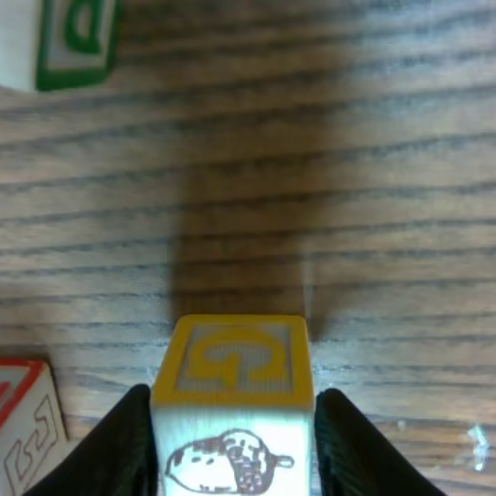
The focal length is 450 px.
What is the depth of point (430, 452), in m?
0.12
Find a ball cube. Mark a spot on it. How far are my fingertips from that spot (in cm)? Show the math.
Where the fingertips would meet: at (249, 410), depth: about 9.5 cm
Ball cube: at (232, 400), depth: about 7.9 cm
Ahead = object depth - fingertip depth = 7.9 - 9.5 = -1.6 cm
Right of the fingertips: about -0.3 cm
Down from the fingertips: about -0.8 cm
Distance = sqrt(ahead^2 + right^2 + down^2) = sqrt((-1.6)^2 + (-0.3)^2 + (-0.8)^2) = 1.8 cm
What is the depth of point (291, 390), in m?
0.08
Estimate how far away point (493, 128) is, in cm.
8.7
